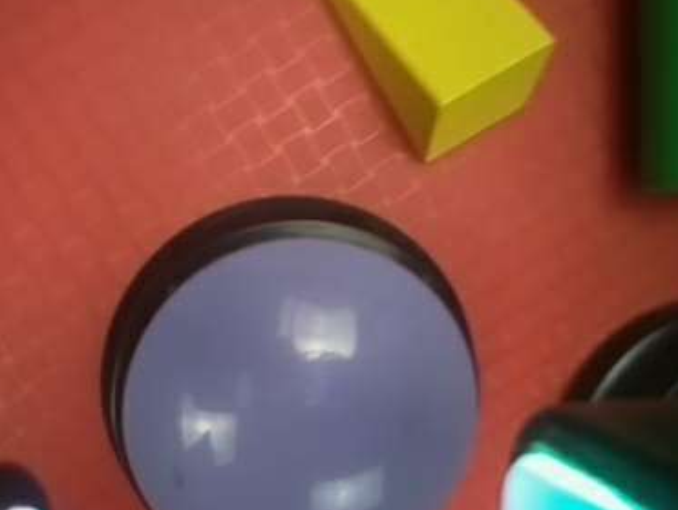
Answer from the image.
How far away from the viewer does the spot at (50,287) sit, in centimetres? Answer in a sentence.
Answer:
From where the picture was taken, the spot at (50,287) is about 13.6 centimetres away.
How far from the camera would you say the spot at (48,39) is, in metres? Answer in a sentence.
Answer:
The depth of the spot at (48,39) is 0.133 metres.
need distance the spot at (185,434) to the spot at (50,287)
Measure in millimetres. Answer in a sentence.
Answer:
The segment joining the spot at (185,434) and the spot at (50,287) has a length of 54 millimetres.
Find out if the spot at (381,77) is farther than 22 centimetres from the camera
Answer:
nope
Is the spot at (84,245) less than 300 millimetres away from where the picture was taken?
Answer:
yep
